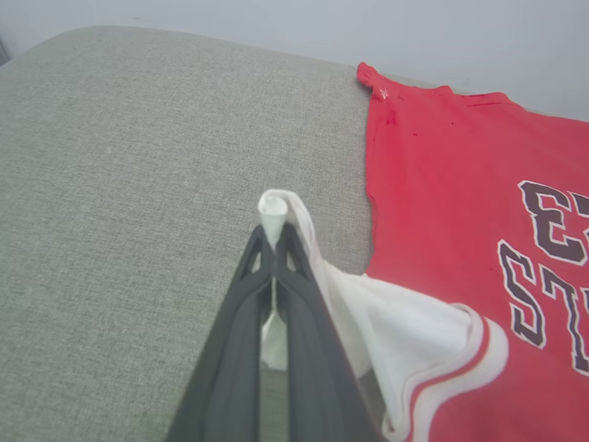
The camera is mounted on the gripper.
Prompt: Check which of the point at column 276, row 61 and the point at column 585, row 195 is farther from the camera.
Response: the point at column 276, row 61

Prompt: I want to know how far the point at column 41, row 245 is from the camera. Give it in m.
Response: roughly 0.169 m

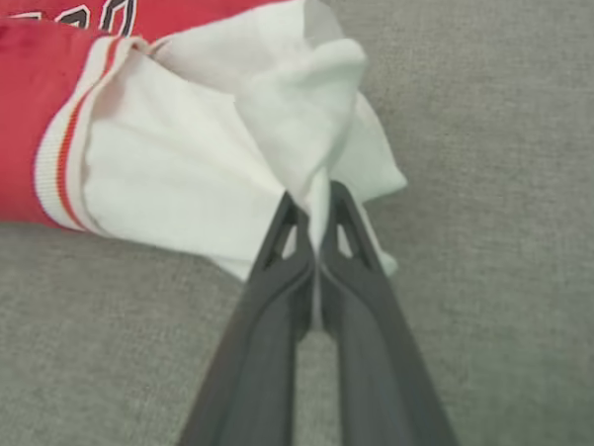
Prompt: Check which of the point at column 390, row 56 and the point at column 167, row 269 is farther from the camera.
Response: the point at column 390, row 56

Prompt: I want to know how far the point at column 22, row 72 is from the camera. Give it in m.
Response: roughly 0.147 m

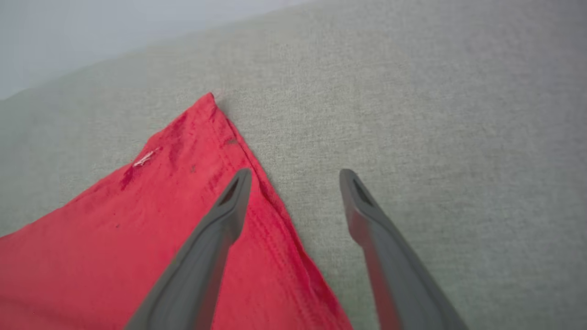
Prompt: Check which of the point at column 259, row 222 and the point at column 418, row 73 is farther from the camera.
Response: the point at column 418, row 73

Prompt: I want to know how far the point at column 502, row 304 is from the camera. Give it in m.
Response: roughly 0.104 m

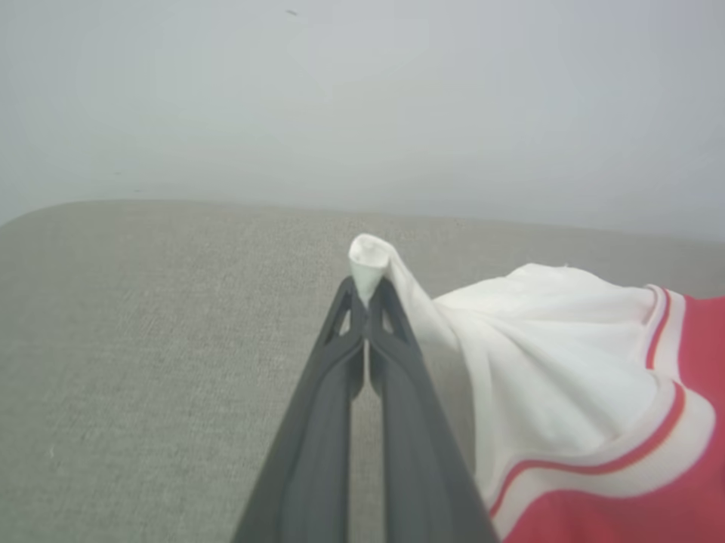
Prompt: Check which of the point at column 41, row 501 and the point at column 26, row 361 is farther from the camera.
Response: the point at column 26, row 361

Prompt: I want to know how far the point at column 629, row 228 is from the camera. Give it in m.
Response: roughly 0.616 m

